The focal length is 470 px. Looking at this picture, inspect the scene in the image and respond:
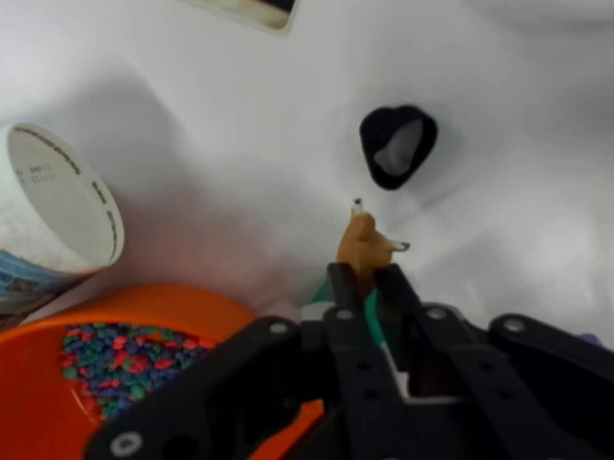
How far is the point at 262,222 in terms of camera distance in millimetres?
212

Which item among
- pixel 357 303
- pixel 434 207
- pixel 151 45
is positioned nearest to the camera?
pixel 357 303

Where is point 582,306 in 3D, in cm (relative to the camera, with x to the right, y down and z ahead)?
(13.5, 3.8, 23.8)

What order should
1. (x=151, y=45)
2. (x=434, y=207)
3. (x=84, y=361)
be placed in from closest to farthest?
1. (x=151, y=45)
2. (x=434, y=207)
3. (x=84, y=361)

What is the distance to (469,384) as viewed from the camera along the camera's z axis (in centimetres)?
9.3

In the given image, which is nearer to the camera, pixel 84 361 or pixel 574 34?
pixel 574 34

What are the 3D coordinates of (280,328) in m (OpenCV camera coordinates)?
(-0.007, 0.025, 0.119)

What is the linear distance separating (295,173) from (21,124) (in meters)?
0.106

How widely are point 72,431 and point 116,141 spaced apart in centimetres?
16.3

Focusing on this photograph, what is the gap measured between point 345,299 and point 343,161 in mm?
78

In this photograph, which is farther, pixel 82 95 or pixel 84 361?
pixel 84 361

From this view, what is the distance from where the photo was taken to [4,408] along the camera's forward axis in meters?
0.210

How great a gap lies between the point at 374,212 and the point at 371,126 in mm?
43

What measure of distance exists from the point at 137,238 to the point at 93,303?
0.050 meters

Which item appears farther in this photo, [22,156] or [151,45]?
[151,45]

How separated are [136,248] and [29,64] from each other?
0.088 m

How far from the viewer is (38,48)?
0.575 feet

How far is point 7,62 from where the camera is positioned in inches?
6.98

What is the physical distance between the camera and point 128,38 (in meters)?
0.174

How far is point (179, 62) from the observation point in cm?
17.9

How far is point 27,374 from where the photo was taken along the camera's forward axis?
8.53 inches

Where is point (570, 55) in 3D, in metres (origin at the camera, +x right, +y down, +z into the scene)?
(0.098, -0.065, 0.181)

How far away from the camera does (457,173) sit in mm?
203
